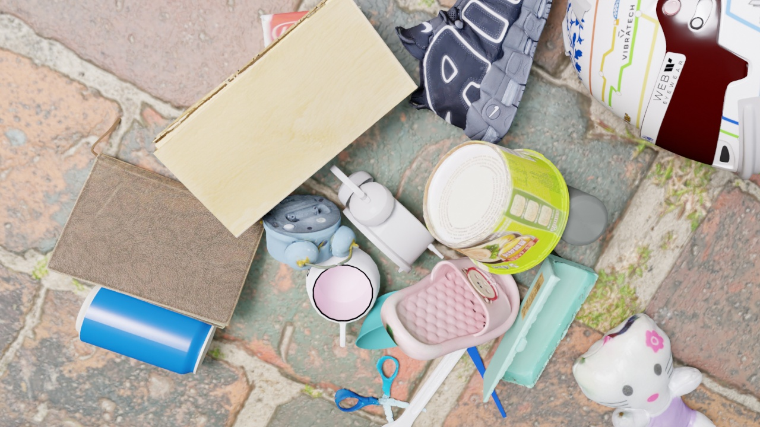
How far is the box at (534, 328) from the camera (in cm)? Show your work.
Edges: (561, 257), (484, 401)
True size across the view: about 20.3 cm
Apparent size = sqrt((561 - 484)^2 + (401 - 257)^2) = 163 px
Focal length: about 540 px
Distance = focal length * true size / apparent size = 540 * 20.3 / 163 = 67.3 cm
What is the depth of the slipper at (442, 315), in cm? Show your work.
Edges: (391, 335), (512, 276)
True size across the view: about 15.3 cm
Apparent size = sqrt((512 - 391)^2 + (335 - 276)^2) = 135 px
Distance = focal length * true size / apparent size = 540 * 15.3 / 135 = 61.2 cm
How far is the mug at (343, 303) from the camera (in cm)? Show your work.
Edges: (356, 246), (342, 347)
True size across the view: about 12.4 cm
Apparent size = sqrt((356 - 342)^2 + (347 - 246)^2) = 102 px
Distance = focal length * true size / apparent size = 540 * 12.4 / 102 = 65.6 cm
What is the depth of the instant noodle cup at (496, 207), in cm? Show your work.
Edges: (422, 207), (569, 207)
True size across the view: about 16.2 cm
Apparent size = 569 - 422 = 147 px
Distance = focal length * true size / apparent size = 540 * 16.2 / 147 = 59.5 cm
